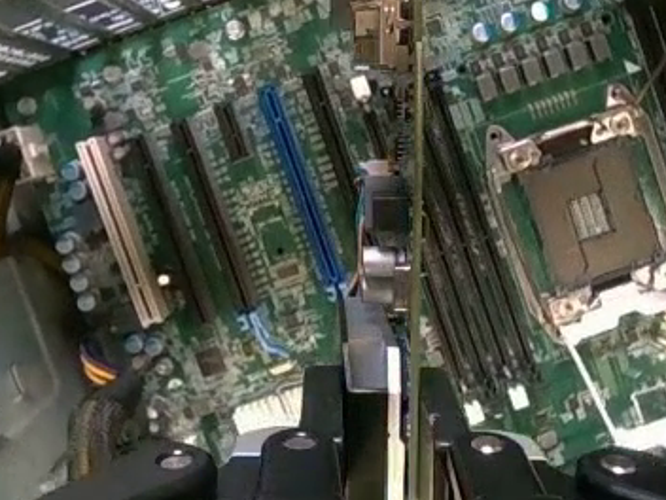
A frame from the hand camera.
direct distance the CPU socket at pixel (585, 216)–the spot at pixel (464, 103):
7.3 cm
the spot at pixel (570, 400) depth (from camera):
34.2 cm
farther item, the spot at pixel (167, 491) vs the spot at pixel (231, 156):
The spot at pixel (231, 156)
